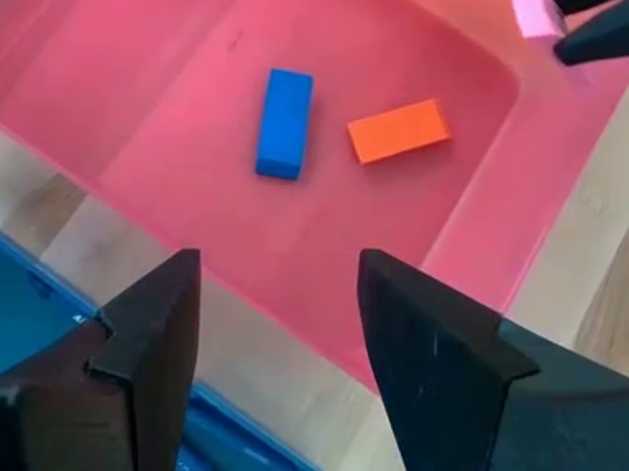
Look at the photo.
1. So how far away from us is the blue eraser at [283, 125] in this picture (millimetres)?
241
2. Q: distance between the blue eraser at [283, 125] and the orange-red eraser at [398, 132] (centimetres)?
5
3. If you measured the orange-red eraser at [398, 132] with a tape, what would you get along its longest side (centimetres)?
5
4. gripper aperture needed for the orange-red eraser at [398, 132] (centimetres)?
2
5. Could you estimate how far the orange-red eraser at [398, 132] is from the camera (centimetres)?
25
